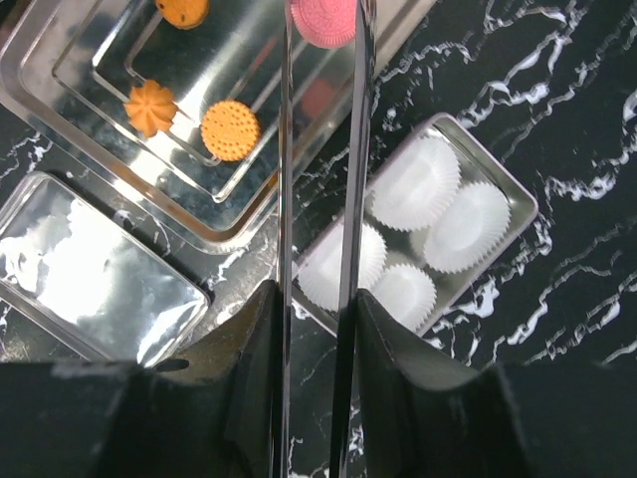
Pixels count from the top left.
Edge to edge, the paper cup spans 8.3cm.
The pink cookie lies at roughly 19.9cm from the camera.
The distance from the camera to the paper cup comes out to 32.1cm.
